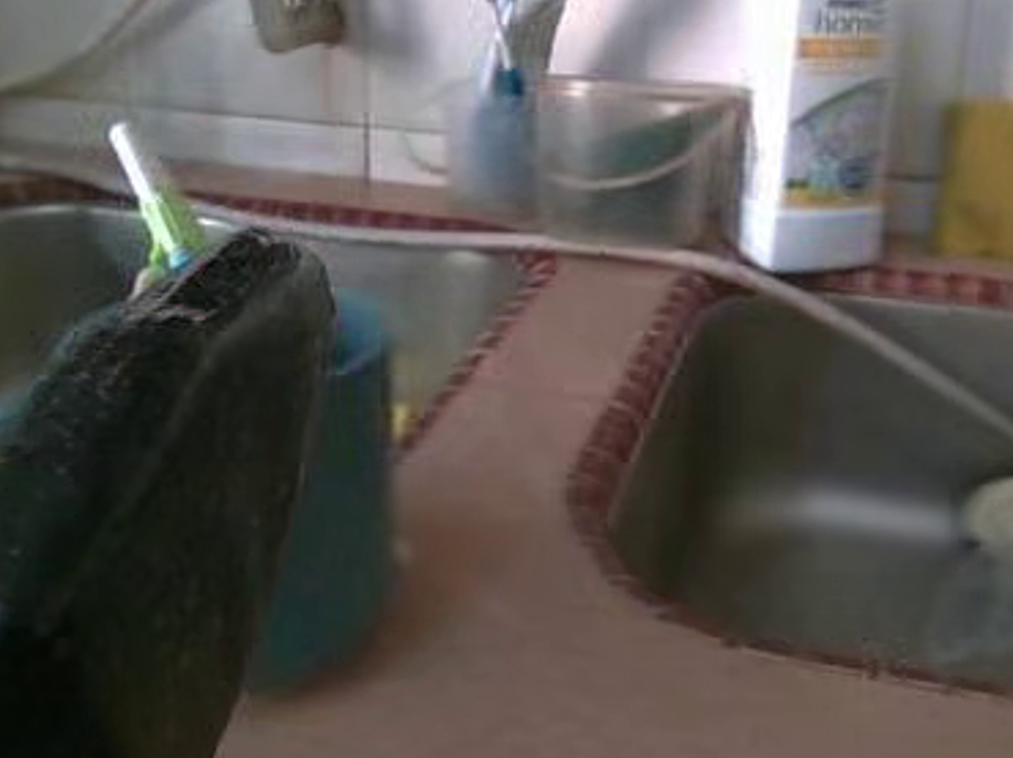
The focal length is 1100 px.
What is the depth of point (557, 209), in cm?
62.3
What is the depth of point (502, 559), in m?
0.36
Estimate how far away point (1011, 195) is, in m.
0.63
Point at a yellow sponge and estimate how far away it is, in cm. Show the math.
Location: (1003, 146)
Edge pixels: (992, 255), (1009, 103)
Apparent span = √((1009 − 992)² + (255 − 103)²) = 153 px
Real span ≈ 8.9 cm
Depth = focal length × real span / apparent span = 1100 × 8.9 / 153 = 64.0 cm
